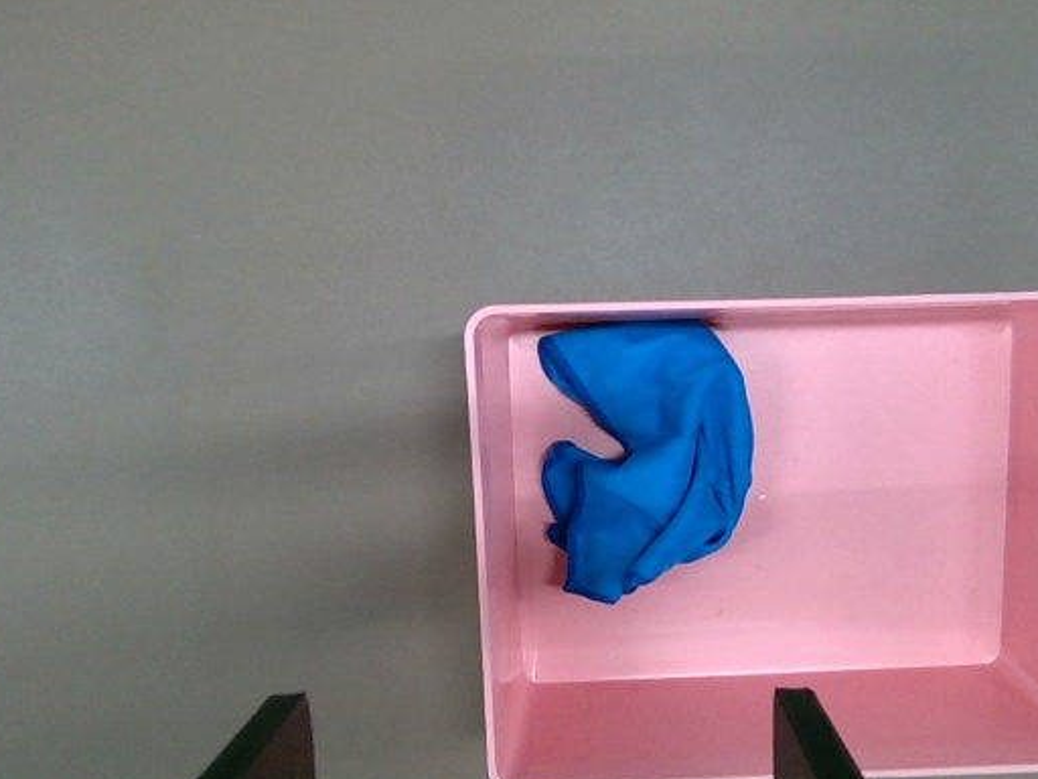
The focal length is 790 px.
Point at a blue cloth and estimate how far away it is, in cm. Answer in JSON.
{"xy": [659, 384], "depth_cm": 43.4}
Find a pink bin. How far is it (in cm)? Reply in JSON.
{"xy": [925, 567], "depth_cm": 48.0}
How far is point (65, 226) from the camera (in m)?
0.444
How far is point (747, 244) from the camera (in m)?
0.453
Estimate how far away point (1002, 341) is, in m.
0.462
